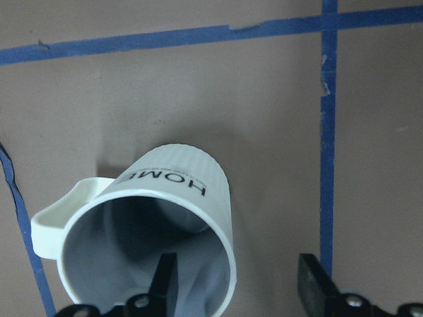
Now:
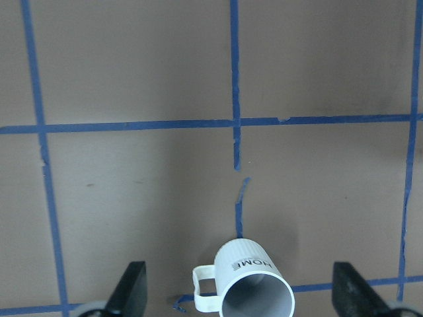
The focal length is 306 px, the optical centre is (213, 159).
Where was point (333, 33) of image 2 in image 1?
out of view
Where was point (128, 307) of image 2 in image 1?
on the gripper
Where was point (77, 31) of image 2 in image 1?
out of view
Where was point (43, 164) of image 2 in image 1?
[320, 92]
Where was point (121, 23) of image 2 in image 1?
out of view
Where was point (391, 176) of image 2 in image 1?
out of view
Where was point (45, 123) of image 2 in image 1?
[334, 9]
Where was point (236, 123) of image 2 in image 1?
out of view
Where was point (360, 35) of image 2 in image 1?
out of view
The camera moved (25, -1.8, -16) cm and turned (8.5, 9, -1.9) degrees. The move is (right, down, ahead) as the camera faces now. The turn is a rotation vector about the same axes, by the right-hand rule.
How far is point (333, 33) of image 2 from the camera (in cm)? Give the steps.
In image 1: out of view, so can't triangulate
Estimated depth ≈ 39.0 cm
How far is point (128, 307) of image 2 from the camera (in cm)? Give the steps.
In image 1: it moves with the camera, so can't triangulate
Estimated depth ≈ 11.4 cm
